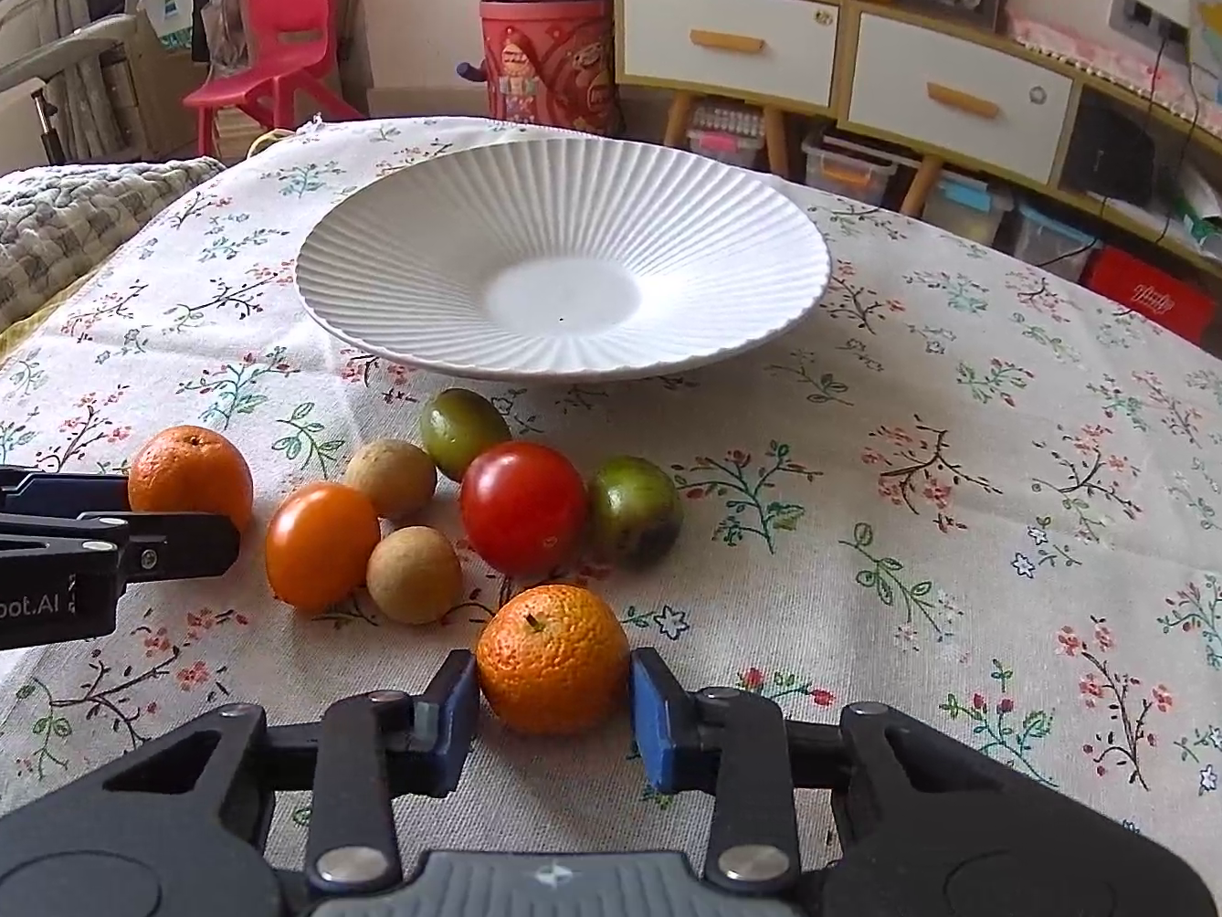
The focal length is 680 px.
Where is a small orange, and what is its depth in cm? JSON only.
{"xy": [554, 647], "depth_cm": 14.6}
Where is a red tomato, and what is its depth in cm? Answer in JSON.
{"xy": [523, 499], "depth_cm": 17.6}
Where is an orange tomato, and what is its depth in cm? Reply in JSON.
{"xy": [321, 543], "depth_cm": 17.5}
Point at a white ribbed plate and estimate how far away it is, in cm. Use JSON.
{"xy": [549, 259], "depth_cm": 29.8}
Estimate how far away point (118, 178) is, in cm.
38.4
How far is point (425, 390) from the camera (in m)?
0.248
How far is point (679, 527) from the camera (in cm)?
18.5
